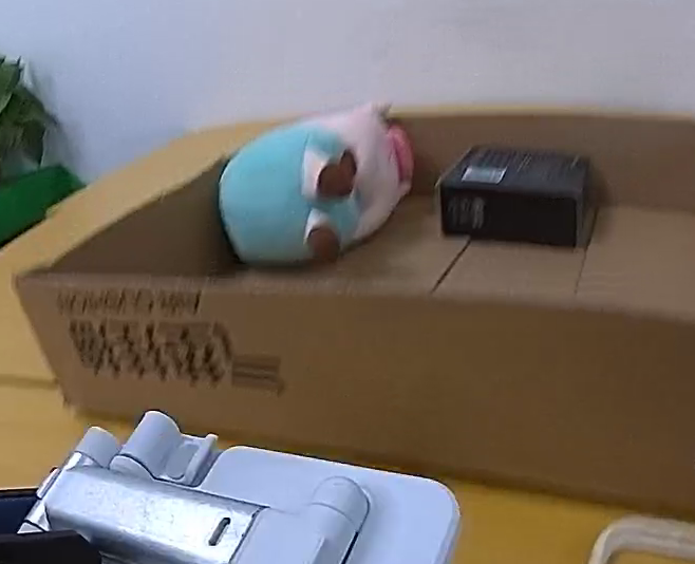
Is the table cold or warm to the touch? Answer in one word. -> Unknown
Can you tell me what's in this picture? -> A shallow open cardboard box holding a plush toy and a black box sits on a yellow surface, with a white and silver hinged device in front and green leaves off to the left.
Please report the distance between the lens and the spot at (676,475). (in centimetres) Tell me briefly. -> I'd say 21.5 cm.
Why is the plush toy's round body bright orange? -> The plush toy's round body is actually light blue, not orange.
